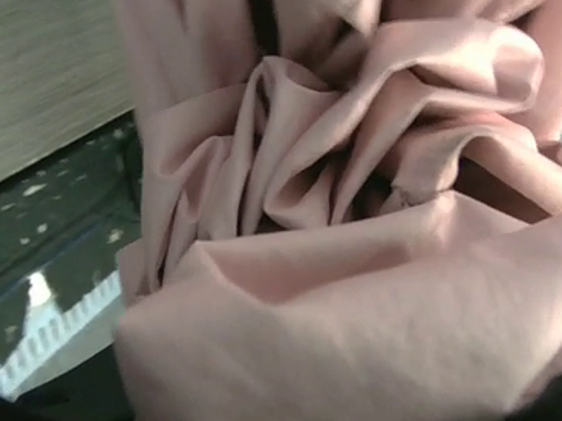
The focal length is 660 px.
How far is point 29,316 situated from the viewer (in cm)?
45.5

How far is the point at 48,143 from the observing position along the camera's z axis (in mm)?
453

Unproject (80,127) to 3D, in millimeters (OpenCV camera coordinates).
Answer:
(-145, -60, 481)

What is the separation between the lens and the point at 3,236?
0.428 m

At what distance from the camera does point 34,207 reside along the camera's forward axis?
449 mm

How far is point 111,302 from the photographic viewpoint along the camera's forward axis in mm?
533

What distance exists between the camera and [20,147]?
0.431m

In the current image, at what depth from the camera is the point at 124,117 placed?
0.527 metres

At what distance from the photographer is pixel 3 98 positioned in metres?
0.414

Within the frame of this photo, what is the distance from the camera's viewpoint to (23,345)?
0.453 meters
